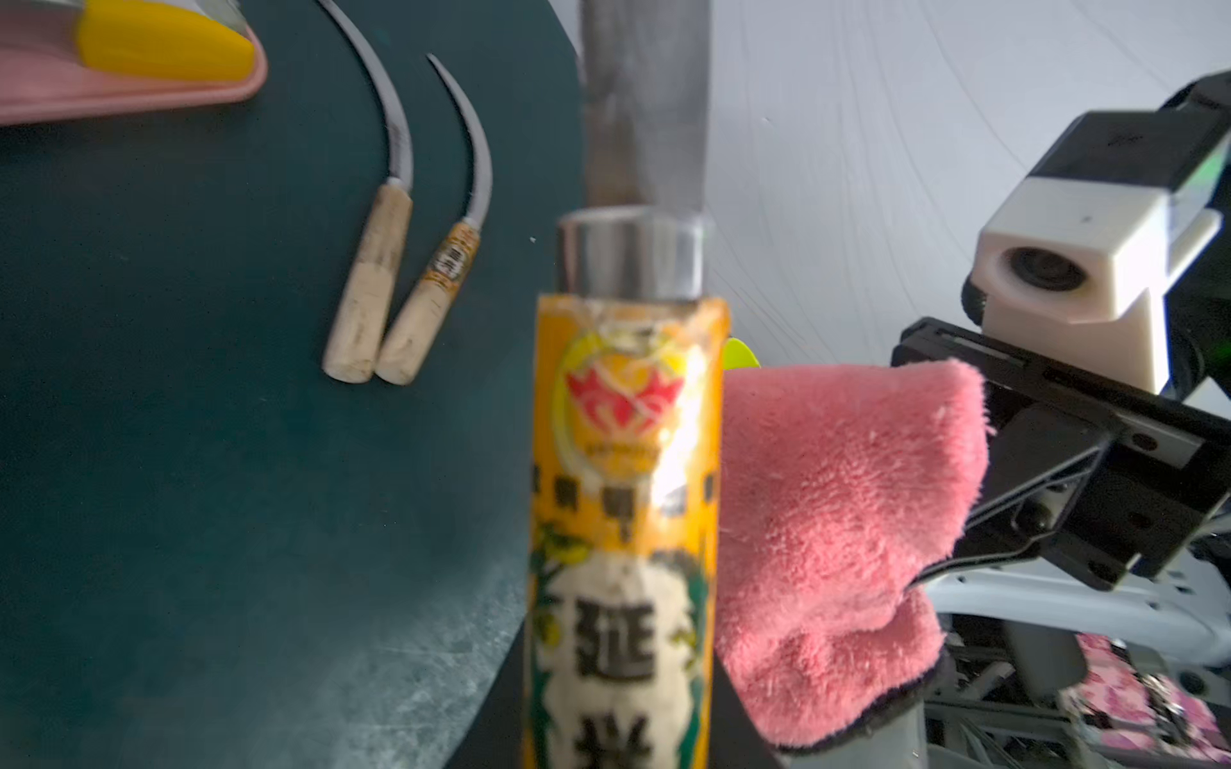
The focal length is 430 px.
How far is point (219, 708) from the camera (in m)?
0.169
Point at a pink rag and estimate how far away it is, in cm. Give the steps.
Location: (853, 446)
Endpoints: (845, 727), (857, 367)
Size in pixels = sqrt((857 - 845)**2 + (727 - 367)**2) = 360 px
Actual size ~ 9.3 cm
Distance = focal length * actual size / size in pixels = 430 * 9.3 / 360 = 11.1 cm
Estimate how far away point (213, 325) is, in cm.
20.2
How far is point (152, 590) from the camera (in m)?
0.166
